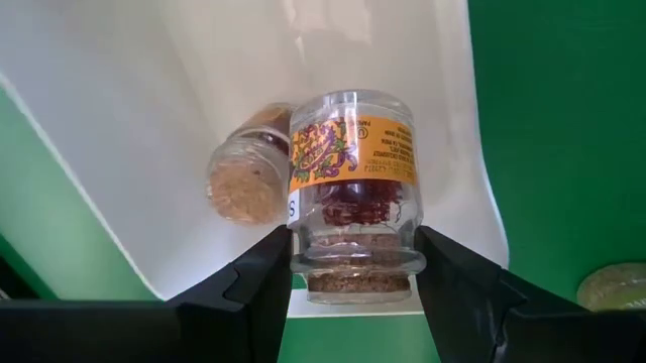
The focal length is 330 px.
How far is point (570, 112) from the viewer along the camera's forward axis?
147 millimetres

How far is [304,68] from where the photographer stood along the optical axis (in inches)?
6.25

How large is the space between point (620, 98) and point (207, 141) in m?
0.20

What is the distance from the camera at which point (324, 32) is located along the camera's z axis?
0.489 ft

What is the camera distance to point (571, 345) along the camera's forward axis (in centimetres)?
4.5

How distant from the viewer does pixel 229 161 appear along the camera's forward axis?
12.5cm

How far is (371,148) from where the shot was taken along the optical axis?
92 millimetres

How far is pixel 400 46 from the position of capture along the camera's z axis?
14.5cm

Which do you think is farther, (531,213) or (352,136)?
(531,213)

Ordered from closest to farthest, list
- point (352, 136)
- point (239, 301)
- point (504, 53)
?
point (239, 301) < point (352, 136) < point (504, 53)

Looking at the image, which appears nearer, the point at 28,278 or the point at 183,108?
the point at 183,108

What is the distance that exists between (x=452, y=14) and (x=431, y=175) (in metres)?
0.08

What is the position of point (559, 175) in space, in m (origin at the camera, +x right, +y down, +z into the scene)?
(0.117, -0.004, 0.162)

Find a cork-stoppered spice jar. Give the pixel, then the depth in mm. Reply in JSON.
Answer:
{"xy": [355, 192], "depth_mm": 87}

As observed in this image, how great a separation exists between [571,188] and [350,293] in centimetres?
14.5

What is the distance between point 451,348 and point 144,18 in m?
0.19

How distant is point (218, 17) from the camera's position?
0.15 metres

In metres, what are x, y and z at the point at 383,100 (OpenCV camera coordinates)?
(0.017, -0.026, 0.099)
